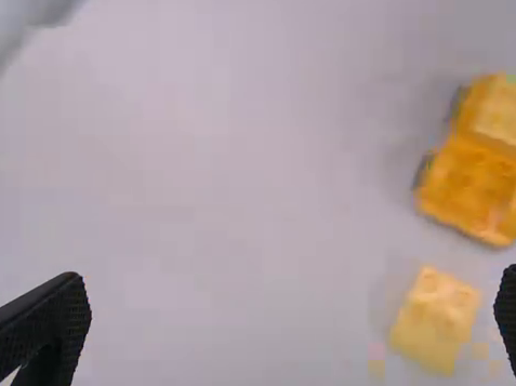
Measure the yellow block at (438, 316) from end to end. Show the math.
Actual size ≈ 4.5 cm
Edges: (417, 360), (457, 280)
Size in pixels = √((457 - 417)² + (360 - 280)²) = 89 px
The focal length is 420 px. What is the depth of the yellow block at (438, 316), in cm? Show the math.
Distance from the camera = focal length · actual size / size in pixels = 420 · 4.5 / 89 = 21.2 cm
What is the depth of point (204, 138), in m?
0.315
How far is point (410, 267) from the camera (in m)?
0.244
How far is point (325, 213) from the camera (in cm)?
27.0
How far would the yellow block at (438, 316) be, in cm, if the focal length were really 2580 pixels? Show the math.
Distance from the camera = focal length · actual size / size in pixels = 2580 · 4.5 / 89 = 130.4 cm
